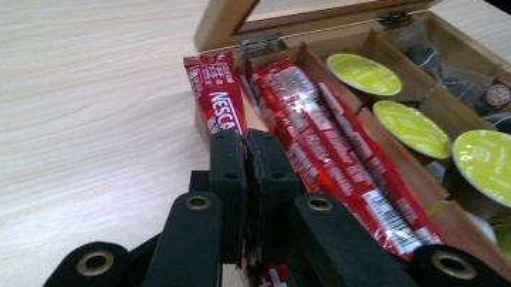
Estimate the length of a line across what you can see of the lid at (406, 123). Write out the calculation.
True span ≈ 5.1 cm
Endpoints: (378, 101), (447, 155)
Span in pixels = sqrt((447 - 378)^2 + (155 - 101)^2) = 88 px
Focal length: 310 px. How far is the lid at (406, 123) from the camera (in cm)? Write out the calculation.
Distance from the camera = focal length * true span / span in pixels = 310 * 5.1 / 88 = 18.0 cm
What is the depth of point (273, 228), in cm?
7.6
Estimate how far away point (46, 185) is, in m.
0.225
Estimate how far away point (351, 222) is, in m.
0.063
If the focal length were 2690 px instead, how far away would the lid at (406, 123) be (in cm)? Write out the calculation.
Distance from the camera = focal length * true span / span in pixels = 2690 * 5.1 / 88 = 155.9 cm
